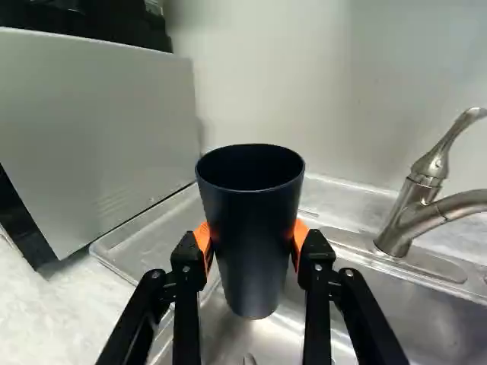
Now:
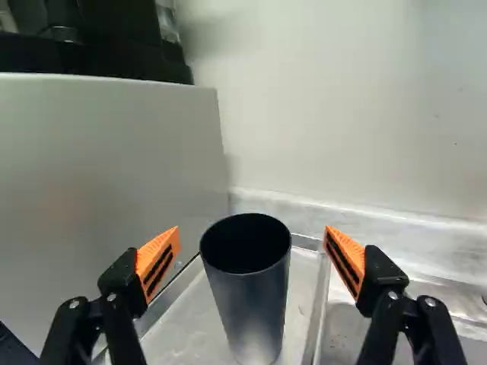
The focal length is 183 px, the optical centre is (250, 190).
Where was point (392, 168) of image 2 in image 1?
[325, 141]
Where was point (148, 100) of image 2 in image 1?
[130, 61]
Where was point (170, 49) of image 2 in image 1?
[153, 21]
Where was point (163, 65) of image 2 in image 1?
[145, 33]
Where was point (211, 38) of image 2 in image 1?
[192, 13]
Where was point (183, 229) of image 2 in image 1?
[155, 172]
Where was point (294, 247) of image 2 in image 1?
hidden
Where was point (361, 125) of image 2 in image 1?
[305, 103]
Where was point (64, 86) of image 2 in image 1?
[70, 43]
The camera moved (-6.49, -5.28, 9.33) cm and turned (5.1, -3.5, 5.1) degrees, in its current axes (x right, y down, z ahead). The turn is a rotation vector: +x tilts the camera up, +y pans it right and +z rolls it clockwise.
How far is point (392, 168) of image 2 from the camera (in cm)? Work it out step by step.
Match in image 1: (325, 141)
Lens distortion: small
Corrected for the turn = (325, 141) rotated by (-5.1, 3.5, -5.1) degrees = (333, 150)
Parallax in x = 333 - 392 = -59 px
Pixels from centre = 333 - 250 = 83 px
Depth = (focal length * move right - pixels from centre * move ahead) / parallax = (183 * (-6.49) - 83 * 9.33) / (-59) = (-1187.67 - 774.39) / (-59) = -1962.06 / (-59) = 33.3 cm
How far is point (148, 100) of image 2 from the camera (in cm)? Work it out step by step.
Match in image 1: (130, 61)
Lens distortion: small
Corrected for the turn = (130, 61) rotated by (-5.1, 3.5, -5.1) degrees = (142, 98)
Parallax in x = 142 - 148 = -6 px, too small to triangulate
Depth by eye ≈ 22.5 cm
